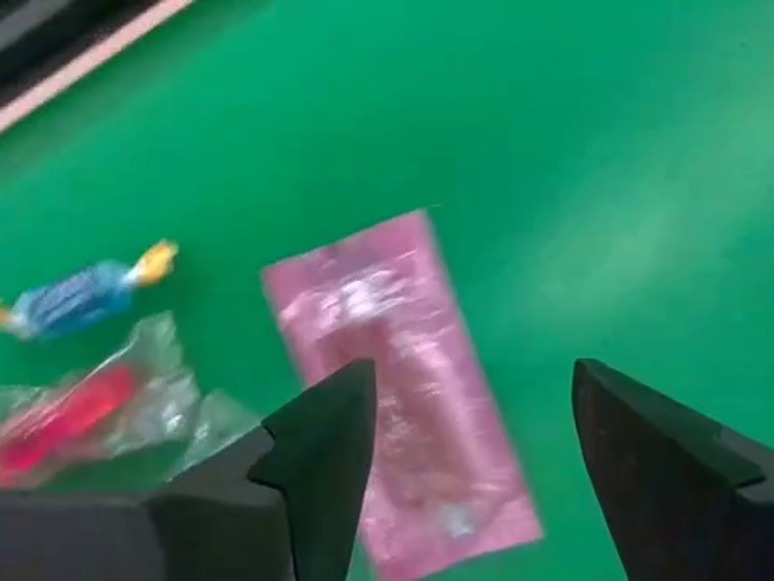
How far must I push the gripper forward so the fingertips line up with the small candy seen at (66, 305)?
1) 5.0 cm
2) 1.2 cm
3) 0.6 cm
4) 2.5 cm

1

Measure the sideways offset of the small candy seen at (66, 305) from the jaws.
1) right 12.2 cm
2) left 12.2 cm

2

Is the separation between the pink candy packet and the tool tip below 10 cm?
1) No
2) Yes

2

